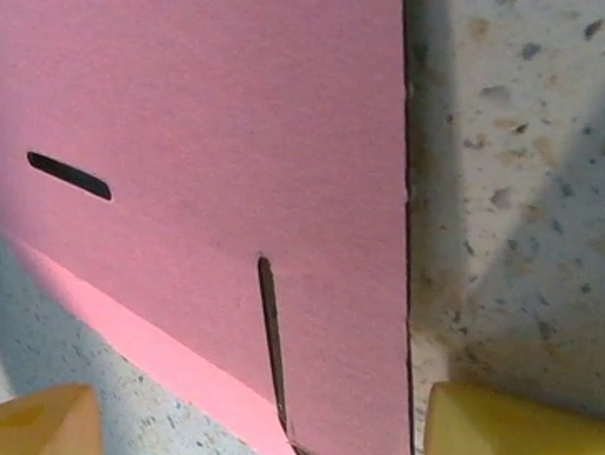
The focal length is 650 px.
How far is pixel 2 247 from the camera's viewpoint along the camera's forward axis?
23.0cm

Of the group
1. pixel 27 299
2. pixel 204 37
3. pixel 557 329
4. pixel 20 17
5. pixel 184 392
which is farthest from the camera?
pixel 27 299

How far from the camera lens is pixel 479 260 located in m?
0.081

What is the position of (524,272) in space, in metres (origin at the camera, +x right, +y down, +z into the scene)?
(0.025, 0.005, 0.078)

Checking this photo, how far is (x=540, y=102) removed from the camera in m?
0.067

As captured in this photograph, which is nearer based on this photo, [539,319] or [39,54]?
[539,319]

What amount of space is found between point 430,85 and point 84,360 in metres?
0.177

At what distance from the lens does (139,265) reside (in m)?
0.151

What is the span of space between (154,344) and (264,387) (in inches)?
1.69

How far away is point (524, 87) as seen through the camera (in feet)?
0.220

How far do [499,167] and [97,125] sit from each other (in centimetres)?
9.2

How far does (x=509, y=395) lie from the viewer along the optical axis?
0.088m

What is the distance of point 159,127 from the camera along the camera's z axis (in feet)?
0.391

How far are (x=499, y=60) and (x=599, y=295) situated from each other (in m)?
0.027

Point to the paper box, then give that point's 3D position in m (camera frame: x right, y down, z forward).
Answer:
[350,419], at (0.008, 0.033, 0.116)

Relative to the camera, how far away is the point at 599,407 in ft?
0.260

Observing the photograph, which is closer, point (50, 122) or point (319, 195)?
point (319, 195)

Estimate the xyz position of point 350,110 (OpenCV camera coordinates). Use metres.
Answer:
(0.006, -0.015, 0.085)
